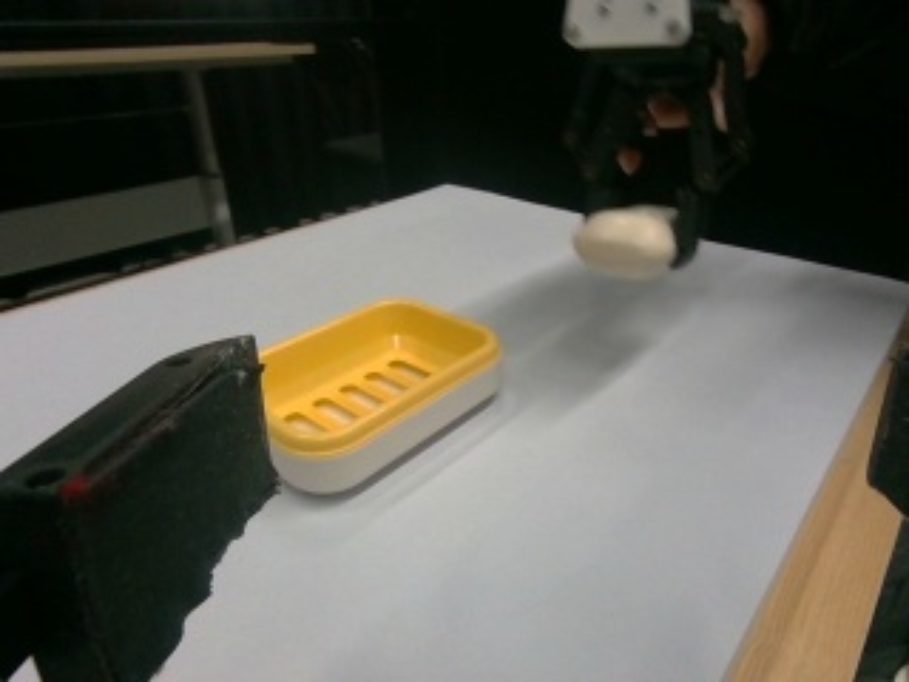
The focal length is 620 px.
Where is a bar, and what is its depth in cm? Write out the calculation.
Location: (629, 242)
Edge pixels: (575, 241), (674, 241)
Size in the image = 674 - 575 = 99 px
Physical size ≈ 4.9 cm
Depth = focal length * physical size / size in the image = 620 * 4.9 / 99 = 30.7 cm
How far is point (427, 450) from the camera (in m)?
0.30
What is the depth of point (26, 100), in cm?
147.6
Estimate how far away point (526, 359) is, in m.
0.38
